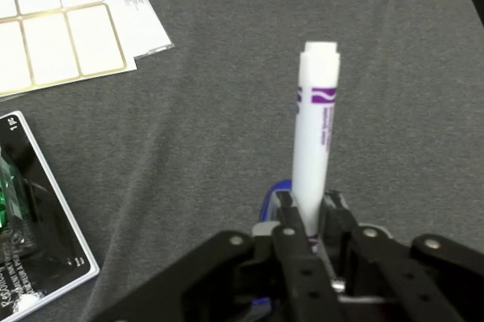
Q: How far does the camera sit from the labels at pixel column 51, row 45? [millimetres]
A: 431 mm
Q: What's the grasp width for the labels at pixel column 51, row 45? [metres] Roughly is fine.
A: 0.05 m
